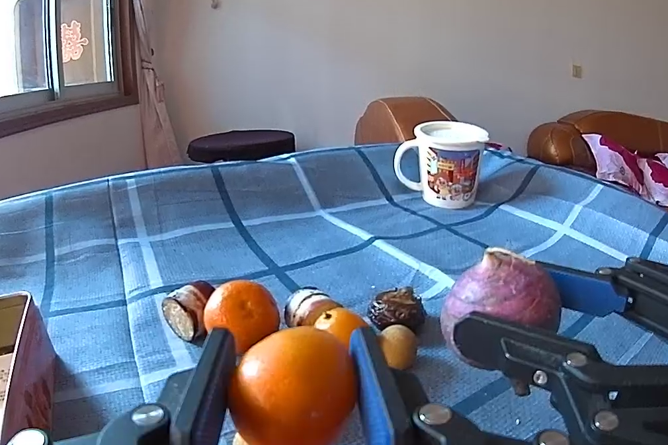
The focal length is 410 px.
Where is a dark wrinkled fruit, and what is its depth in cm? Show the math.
Pixel: (393, 307)
Edges: (369, 305), (425, 311)
Size in the image = √((425 - 369)² + (311 - 305)²) = 56 px
Physical size ≈ 3.8 cm
Distance = focal length · physical size / size in the image = 410 · 3.8 / 56 = 27.8 cm
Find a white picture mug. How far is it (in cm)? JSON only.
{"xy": [448, 145], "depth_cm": 45.6}
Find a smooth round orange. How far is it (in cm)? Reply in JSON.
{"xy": [293, 387], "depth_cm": 9.2}
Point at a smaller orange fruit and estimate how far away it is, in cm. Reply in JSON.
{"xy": [337, 321], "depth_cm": 21.9}
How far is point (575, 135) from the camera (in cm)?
200.0
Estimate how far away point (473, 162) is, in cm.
46.6
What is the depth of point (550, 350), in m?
0.105
